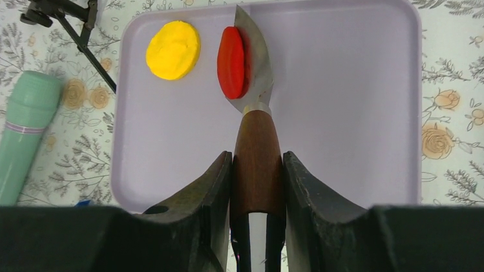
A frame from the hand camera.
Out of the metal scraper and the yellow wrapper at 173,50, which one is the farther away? yellow wrapper
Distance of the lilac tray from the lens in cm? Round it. 26
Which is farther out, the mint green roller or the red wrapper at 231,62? mint green roller
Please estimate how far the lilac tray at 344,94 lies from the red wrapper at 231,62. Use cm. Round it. 11
